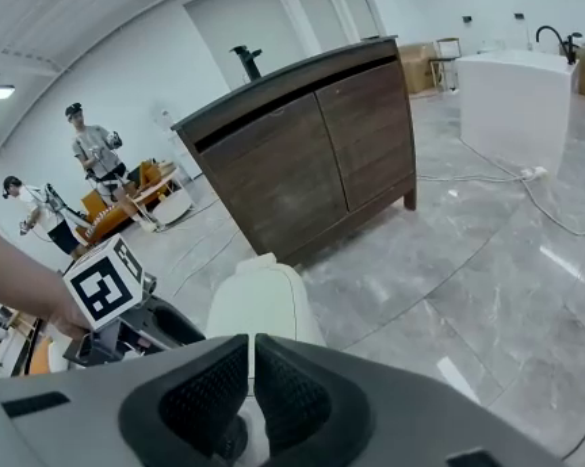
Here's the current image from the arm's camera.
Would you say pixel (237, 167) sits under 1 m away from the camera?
yep
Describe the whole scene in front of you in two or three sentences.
You are in a bright room with white walls and a shiny grey tiled floor, viewed at a tilt past dark gripper jaws. A dark wooden cabinet stands near the middle with a white seat-like object in front of it, and a white block-shaped unit with a black faucet is on the right. On the left, two people wearing headgear are standing near some furniture, and an arm is close to a cube with a black-and-white marker pattern.
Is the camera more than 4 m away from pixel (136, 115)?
nope
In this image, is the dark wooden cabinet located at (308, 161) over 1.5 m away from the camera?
nope
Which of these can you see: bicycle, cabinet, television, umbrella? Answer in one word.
Cabinet
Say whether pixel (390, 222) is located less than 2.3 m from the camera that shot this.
yep
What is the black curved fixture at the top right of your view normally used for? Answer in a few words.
Dispensing water at a sink.
